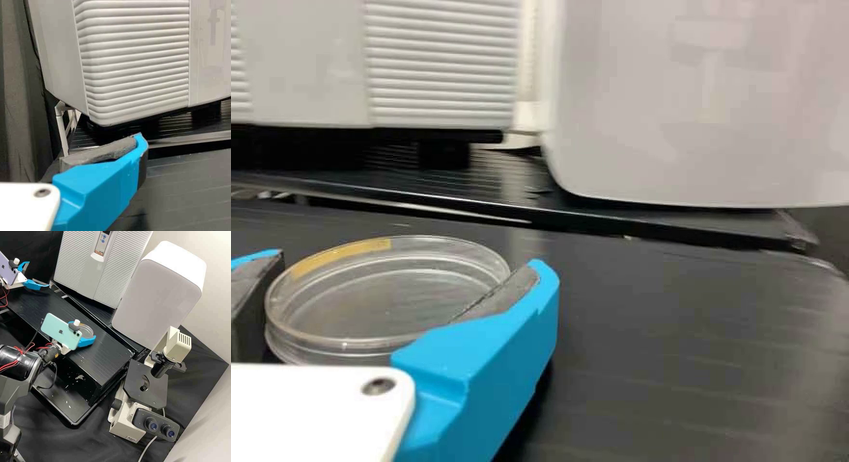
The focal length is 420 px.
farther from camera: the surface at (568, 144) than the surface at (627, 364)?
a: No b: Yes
b

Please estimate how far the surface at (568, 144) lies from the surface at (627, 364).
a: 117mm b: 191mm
b

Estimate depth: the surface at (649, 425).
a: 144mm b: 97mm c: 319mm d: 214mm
a

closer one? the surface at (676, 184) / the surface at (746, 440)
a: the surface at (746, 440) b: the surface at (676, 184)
a

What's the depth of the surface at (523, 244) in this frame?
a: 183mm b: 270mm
b

